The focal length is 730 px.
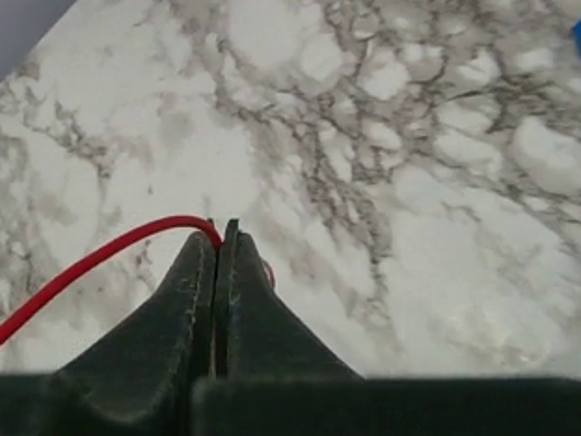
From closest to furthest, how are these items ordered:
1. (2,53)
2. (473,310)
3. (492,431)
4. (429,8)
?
(492,431)
(473,310)
(429,8)
(2,53)

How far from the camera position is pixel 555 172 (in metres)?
0.282

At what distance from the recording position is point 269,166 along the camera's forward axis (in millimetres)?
359

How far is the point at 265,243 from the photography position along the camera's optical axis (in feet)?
1.110

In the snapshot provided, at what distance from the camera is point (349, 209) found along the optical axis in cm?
32.3

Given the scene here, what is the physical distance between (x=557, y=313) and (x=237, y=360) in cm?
19.9

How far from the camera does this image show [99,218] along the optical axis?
1.333 feet

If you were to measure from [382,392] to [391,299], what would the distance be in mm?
261

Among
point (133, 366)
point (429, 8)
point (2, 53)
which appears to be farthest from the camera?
point (2, 53)

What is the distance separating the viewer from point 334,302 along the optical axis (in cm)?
30.5

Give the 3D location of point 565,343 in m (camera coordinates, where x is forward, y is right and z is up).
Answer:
(0.254, 0.092, -0.042)

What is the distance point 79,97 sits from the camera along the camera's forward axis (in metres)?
0.474

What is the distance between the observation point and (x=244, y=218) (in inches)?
13.83

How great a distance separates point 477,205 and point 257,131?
0.419 ft

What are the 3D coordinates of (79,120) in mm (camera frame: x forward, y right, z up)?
(461, -136, 63)

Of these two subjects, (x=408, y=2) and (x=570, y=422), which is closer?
(x=570, y=422)

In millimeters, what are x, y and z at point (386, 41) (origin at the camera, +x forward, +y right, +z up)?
(357, 47, 87)

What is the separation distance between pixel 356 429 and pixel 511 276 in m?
0.251

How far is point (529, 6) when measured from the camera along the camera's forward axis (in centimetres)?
32.3

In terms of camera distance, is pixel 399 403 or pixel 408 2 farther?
pixel 408 2

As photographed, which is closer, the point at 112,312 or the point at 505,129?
the point at 505,129

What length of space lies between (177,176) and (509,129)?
0.175 m

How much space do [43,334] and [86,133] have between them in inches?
5.17
